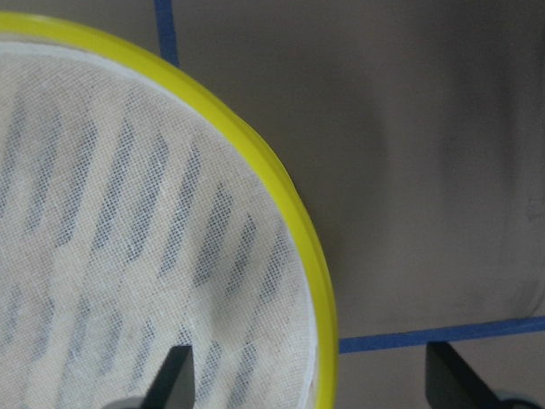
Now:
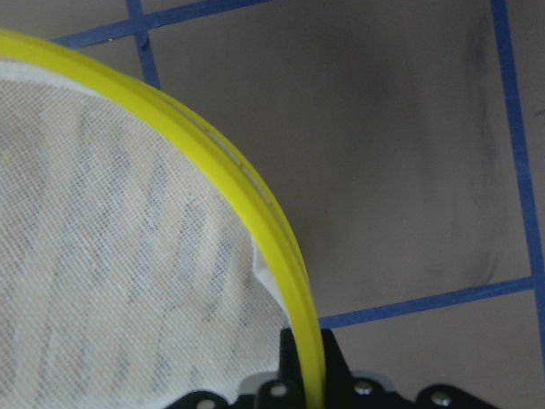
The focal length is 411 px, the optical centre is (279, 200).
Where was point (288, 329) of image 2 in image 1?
moved
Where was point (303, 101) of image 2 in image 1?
[346, 81]
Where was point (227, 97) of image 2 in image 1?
[256, 65]
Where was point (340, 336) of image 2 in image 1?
[356, 362]
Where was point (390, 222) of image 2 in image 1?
[431, 235]
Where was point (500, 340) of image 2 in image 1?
[537, 380]
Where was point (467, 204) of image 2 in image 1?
[520, 221]
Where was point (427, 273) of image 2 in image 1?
[466, 297]
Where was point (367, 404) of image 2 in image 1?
on the gripper
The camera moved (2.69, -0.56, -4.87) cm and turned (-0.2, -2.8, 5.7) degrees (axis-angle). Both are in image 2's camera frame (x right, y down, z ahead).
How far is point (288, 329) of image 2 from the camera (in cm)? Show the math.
Same point in image 1: it moved, so can't triangulate
Depth by eye ≈ 15.7 cm
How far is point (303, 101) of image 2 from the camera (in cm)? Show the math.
Same point in image 1: (346, 81)
Lens distortion: small
Without the rotation = (346, 81) rotated by (0.2, 2.8, -5.7) degrees = (354, 71)
Parallax in x = 354 - 303 = 51 px
Pixels from centre = 354 - 279 = 75 px
Depth = (focal length × move right - pixels from centre × move ahead) / parallax = (411 × 2.69 - 75 × (-4.87)) / 51 = (1105.59 - (-365.25)) / 51 = 1470.84 / 51 = 28.8 cm
